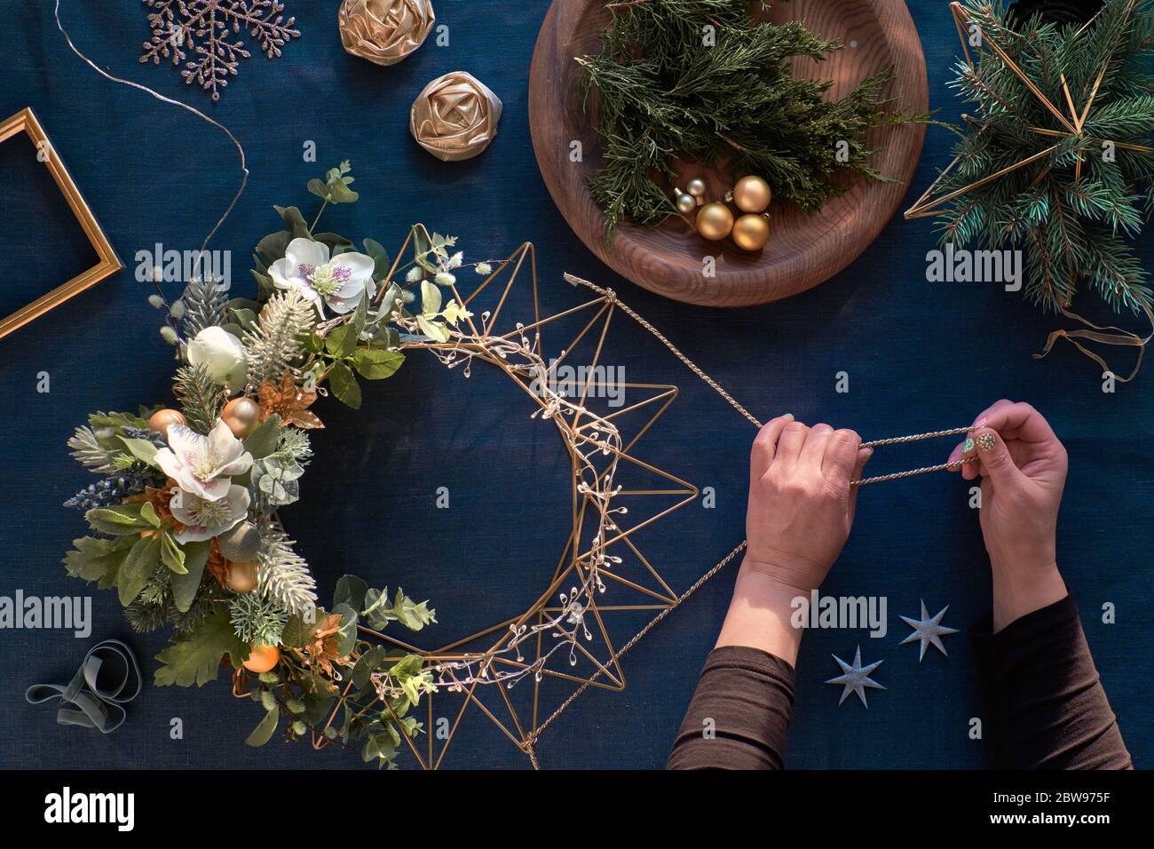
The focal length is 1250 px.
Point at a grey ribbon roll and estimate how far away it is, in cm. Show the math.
Pixel: (91, 691)
Edge pixels: (29, 703), (138, 667)
Apparent size = √((138 - 29)² + (703 - 667)²) = 115 px
Actual size ≈ 8.5 cm
Distance from the camera = focal length · actual size / apparent size = 1250 · 8.5 / 115 = 92.4 cm
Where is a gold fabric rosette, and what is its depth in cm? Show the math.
Pixel: (454, 117)
Edge pixels: (415, 138), (495, 95)
Apparent size = √((495 - 415)² + (138 - 95)²) = 91 px
Actual size ≈ 6.7 cm
Distance from the camera = focal length · actual size / apparent size = 1250 · 6.7 / 91 = 92.0 cm
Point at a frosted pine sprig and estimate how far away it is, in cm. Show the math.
Pixel: (277, 337)
Edge pixels: (252, 391), (299, 292)
Apparent size = √((299 - 252)² + (391 - 292)²) = 110 px
Actual size ≈ 7.4 cm
Distance from the camera = focal length · actual size / apparent size = 1250 · 7.4 / 110 = 84.1 cm
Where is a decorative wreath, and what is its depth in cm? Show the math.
Pixel: (258, 459)
Edge pixels: (97, 412), (669, 606)
Apparent size = √((669 - 97)² + (606 - 412)²) = 604 px
Actual size ≈ 42.2 cm
Distance from the camera = focal length · actual size / apparent size = 1250 · 42.2 / 604 = 87.3 cm
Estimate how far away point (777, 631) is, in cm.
90.2
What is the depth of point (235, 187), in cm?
93.8
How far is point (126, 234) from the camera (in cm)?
93.9
